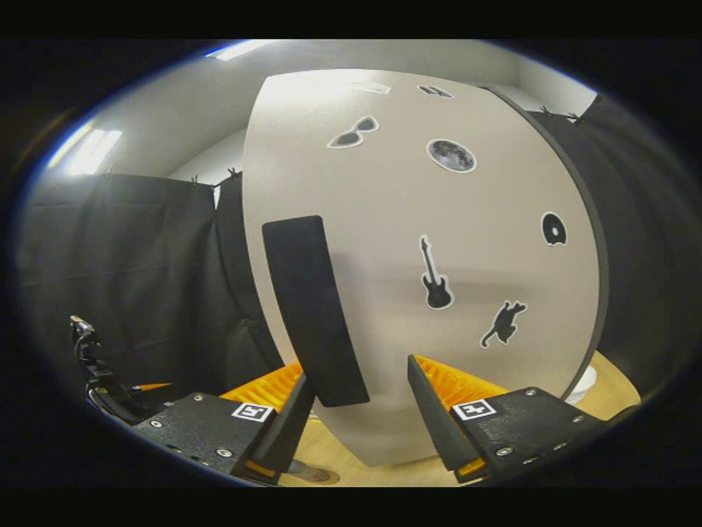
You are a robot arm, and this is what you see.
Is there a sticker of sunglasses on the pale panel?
Yes, there is a sunglasses sticker on the upper part of the panel.
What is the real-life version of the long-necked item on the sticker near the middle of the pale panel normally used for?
Playing music
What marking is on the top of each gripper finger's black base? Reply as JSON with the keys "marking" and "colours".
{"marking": "square fiducial tag", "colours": ["black", "white"]}
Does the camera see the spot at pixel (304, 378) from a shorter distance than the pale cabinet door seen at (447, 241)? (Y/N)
Y
